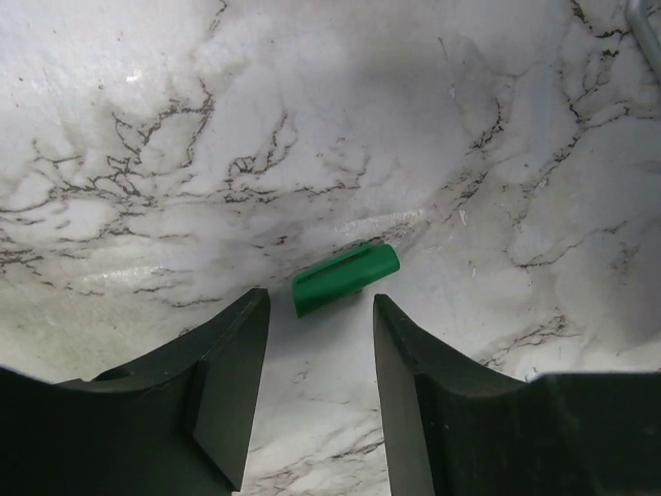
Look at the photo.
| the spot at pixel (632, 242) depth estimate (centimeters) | 18 |
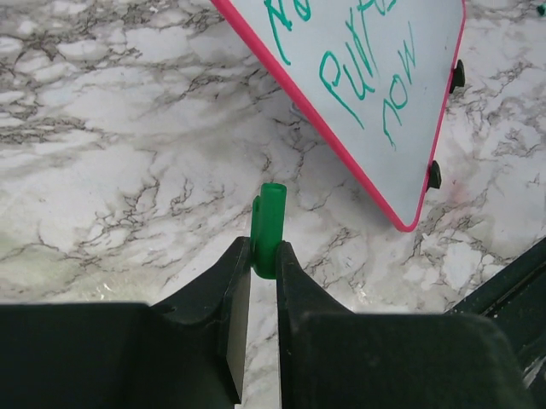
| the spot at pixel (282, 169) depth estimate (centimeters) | 32 |
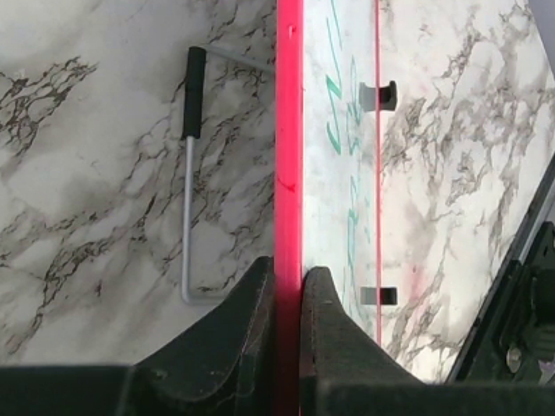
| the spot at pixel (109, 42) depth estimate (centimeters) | 29 |
